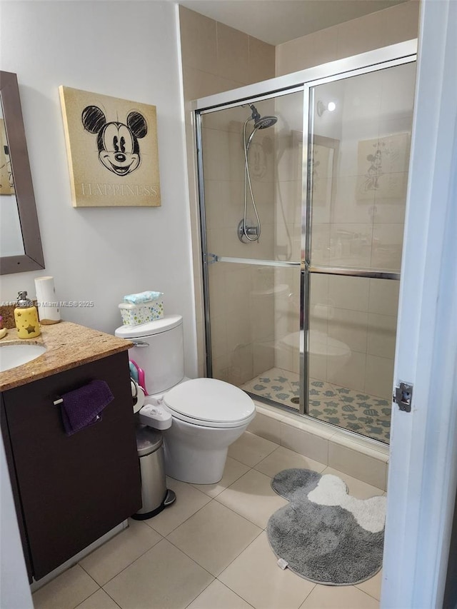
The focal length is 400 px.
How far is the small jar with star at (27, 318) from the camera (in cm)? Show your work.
Endpoints: (22, 291), (30, 339)
Actual size ≈ 19.7 cm
Size in pixels = √((30 - 22)² + (339 - 291)²) = 49 px
Distance = focal length · actual size / size in pixels = 400 · 19.7 / 49 = 160.8 cm
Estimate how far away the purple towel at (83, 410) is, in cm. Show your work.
Endpoints: (61, 417), (111, 391)
Actual size ≈ 19.9 cm
Size in pixels = √((111 - 61)² + (417 - 391)²) = 56 px
Distance = focal length · actual size / size in pixels = 400 · 19.9 / 56 = 142.1 cm
